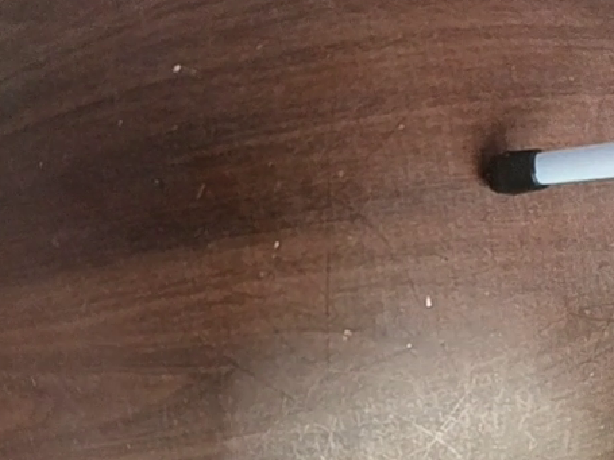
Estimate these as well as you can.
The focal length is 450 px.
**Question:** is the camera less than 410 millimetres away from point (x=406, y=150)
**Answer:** yes

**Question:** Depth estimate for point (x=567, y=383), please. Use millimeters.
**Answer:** 200 millimetres

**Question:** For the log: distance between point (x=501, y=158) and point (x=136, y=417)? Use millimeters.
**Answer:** 203 millimetres

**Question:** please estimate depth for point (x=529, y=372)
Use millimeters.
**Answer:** 199 millimetres

